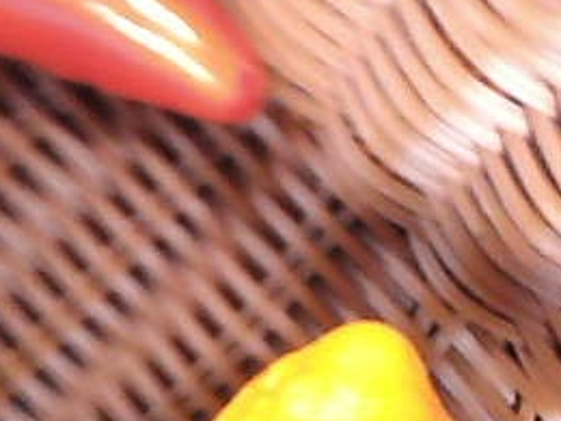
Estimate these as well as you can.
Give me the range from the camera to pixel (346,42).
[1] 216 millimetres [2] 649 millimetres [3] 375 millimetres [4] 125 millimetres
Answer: [4] 125 millimetres
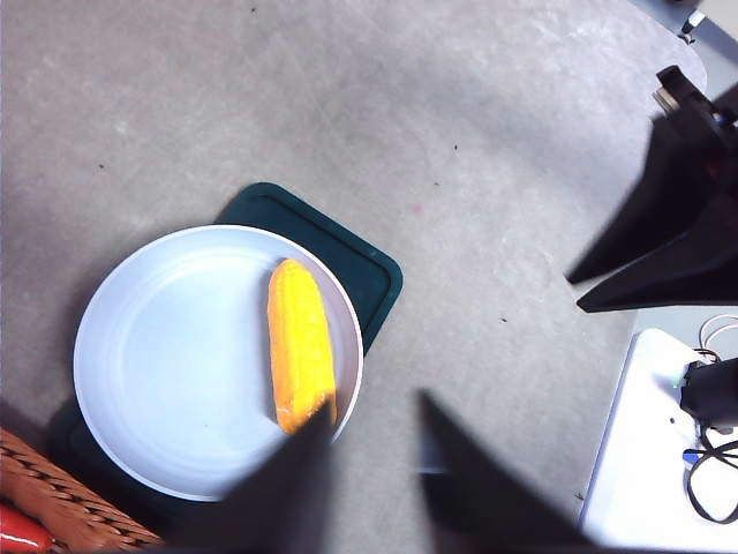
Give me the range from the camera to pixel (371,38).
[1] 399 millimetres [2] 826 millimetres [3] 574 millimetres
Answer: [3] 574 millimetres
